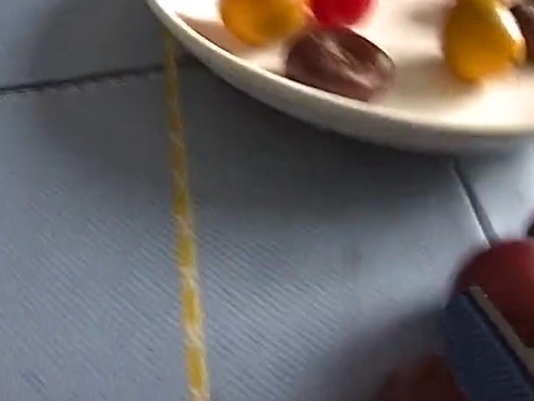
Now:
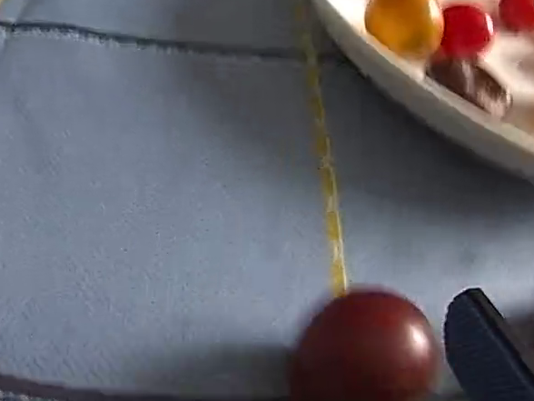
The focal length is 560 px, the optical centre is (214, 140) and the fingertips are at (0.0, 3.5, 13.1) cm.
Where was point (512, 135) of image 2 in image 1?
[388, 108]
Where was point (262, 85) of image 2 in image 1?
[116, 110]
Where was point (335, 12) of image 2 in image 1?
[168, 17]
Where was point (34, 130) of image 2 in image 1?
out of view
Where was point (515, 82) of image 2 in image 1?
[409, 41]
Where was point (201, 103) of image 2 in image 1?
[56, 141]
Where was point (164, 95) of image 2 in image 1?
[22, 142]
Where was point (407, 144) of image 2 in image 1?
[277, 139]
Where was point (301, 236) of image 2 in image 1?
[152, 267]
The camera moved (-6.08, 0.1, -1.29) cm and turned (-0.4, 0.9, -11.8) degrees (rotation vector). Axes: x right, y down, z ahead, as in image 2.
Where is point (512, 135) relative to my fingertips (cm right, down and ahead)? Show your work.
In image 1: (388, 108)
Lens distortion: too large to triangulate
Depth by eye ≈ 18.5 cm
Right of the camera ≈ 10.9 cm
Down from the camera ≈ -0.2 cm
From the fingertips = (right, down, depth) - fingertips = (10.9, -0.2, 18.5) - (0.0, 3.5, 13.1) = (10.9, -3.7, 5.4) cm
Between the fingers? no
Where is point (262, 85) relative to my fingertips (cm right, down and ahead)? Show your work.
In image 1: (116, 110)
Lens distortion: small
With the camera's turn undone = (116, 110) rotated by (0.4, -0.9, 11.8) degrees = (116, 86)
Disparity in x = 116 - 262 = -146 px
Pixels from centre = 116 - 214 = -98 px
Depth = (focal length × move right - pixels from centre × move ahead) / disparity = (560 × (-6.08) - (-98) × (-1.29)) / (-146) = (-3404.8 - 126.42) / (-146) = -3531.22 / (-146) = 24.2 cm
Right of the camera = (x - centre x) × depth / focal length = (262 - 214) × 24.2 / 560 = 2.1 cm
Down from the camera = (y - centre y) × depth / focal length = (85 - 140) × 24.2 / 560 = -2.4 cm
From the fingertips = (right, down, depth) - fingertips = (2.1, -2.4, 24.2) - (0.0, 3.5, 13.1) = (2.1, -5.9, 11.1) cm
Between the fingers? no
